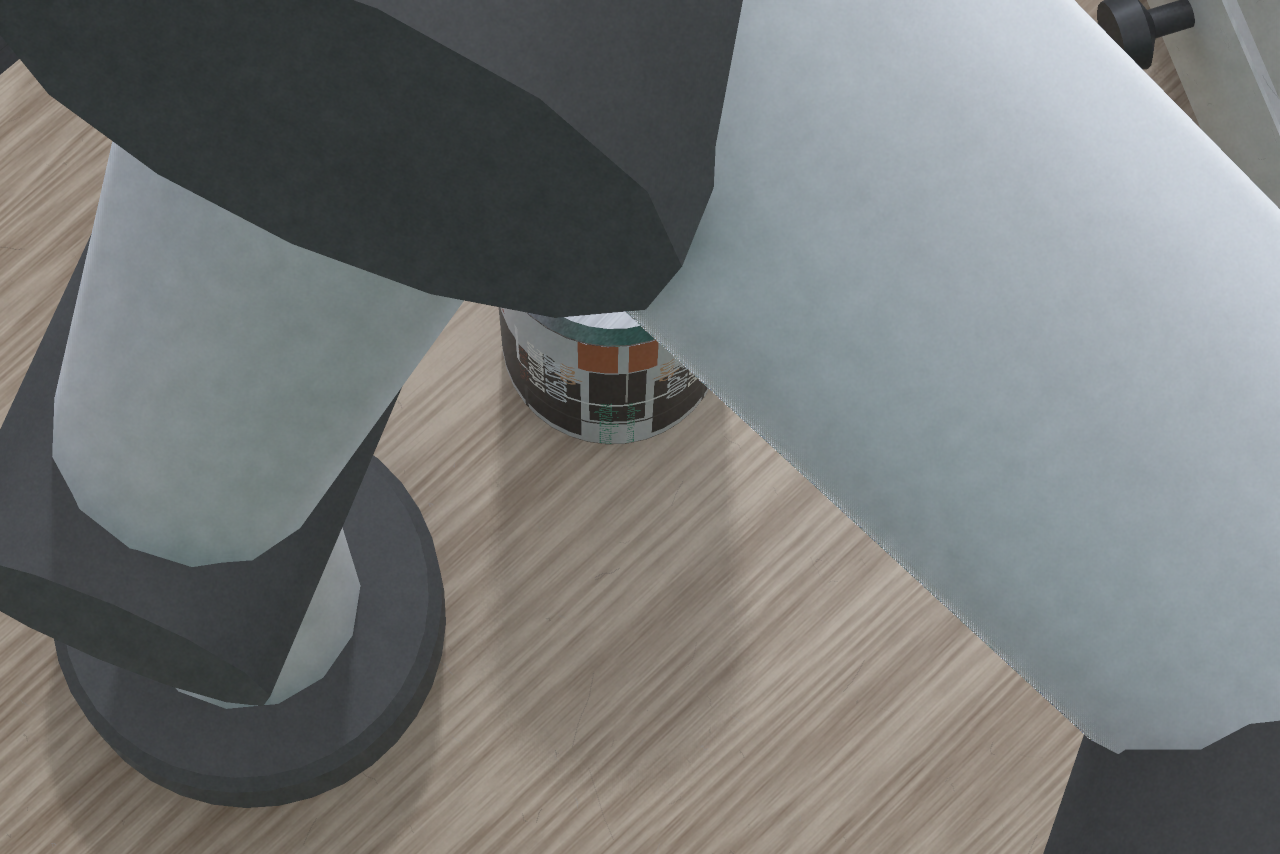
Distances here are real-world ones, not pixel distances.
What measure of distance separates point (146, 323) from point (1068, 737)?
0.49 meters

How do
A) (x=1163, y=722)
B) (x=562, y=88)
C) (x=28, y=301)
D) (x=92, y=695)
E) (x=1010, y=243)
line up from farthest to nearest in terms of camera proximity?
(x=28, y=301), (x=92, y=695), (x=1163, y=722), (x=1010, y=243), (x=562, y=88)

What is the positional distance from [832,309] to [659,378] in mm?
562

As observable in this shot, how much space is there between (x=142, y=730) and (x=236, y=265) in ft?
1.53

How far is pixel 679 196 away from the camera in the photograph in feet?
1.20

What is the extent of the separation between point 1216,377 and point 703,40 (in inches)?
3.32

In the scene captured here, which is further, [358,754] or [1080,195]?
[358,754]

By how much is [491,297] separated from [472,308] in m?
0.61

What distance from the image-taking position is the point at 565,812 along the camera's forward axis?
0.97m

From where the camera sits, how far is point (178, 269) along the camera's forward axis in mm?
524

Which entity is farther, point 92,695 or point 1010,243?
point 92,695

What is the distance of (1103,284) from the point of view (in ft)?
1.26

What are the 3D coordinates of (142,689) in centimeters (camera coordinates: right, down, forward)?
(-15.6, 8.2, 94.5)

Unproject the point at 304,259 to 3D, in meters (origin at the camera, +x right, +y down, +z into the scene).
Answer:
(-0.054, -0.027, 0.483)

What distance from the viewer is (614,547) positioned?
997 millimetres

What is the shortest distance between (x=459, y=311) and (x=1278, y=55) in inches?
11.16

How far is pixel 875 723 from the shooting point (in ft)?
3.22

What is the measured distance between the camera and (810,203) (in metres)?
0.38

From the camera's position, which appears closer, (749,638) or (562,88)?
(562,88)

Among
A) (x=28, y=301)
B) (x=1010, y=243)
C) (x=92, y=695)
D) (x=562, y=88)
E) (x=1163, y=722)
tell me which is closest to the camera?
(x=562, y=88)

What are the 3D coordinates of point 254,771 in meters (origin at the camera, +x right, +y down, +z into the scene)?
(-0.120, 0.107, 0.938)

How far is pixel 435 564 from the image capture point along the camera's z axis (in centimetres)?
96.1

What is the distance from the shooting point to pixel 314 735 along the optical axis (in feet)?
3.09
